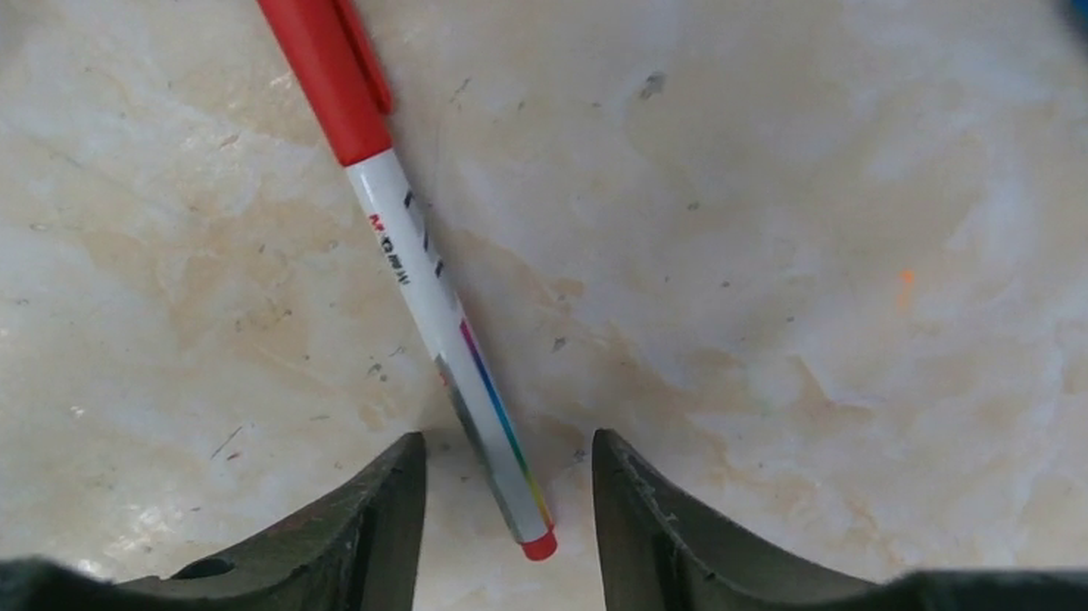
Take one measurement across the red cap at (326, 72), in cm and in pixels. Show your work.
Actual size ~ 1.4 cm
Edges: (300, 86), (371, 50)
Size in pixels = sqrt((371 - 300)**2 + (86 - 50)**2) = 80 px
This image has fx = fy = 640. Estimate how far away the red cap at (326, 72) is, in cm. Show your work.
Depth = focal length * actual size / size in pixels = 640 * 1.4 / 80 = 11.2 cm
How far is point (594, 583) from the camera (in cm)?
17.1
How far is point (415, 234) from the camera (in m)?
0.12
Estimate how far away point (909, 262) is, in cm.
14.2
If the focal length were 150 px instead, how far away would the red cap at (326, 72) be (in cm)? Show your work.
Depth = focal length * actual size / size in pixels = 150 * 1.4 / 80 = 2.6 cm
